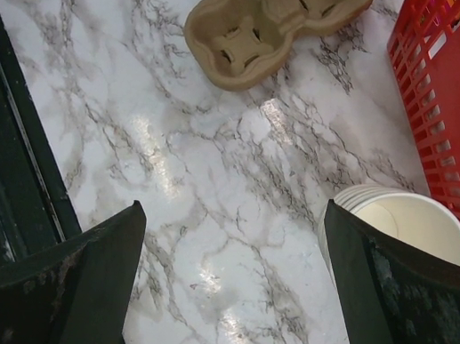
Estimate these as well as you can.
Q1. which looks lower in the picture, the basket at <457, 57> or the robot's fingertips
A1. The robot's fingertips are lower in the picture.

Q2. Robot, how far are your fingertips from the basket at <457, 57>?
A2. I'd put it at 0.214 meters.

